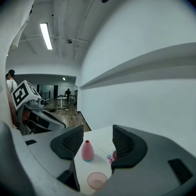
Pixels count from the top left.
Which one is farther, camera-wise: the spot at pixel x=122, y=49 or the spot at pixel x=100, y=74? The spot at pixel x=100, y=74
Which one is farther, camera-wise: the spot at pixel x=89, y=115 or the spot at pixel x=49, y=71? The spot at pixel x=49, y=71
Which one is farther, camera-wise: the spot at pixel x=73, y=63 or the spot at pixel x=93, y=108? The spot at pixel x=73, y=63
Based on this photo, what's the distance between the spot at pixel x=93, y=108 and the spot at pixel x=122, y=49? 1.37 m
What's the distance from my viewpoint to the spot at pixel x=71, y=144? 0.06 m
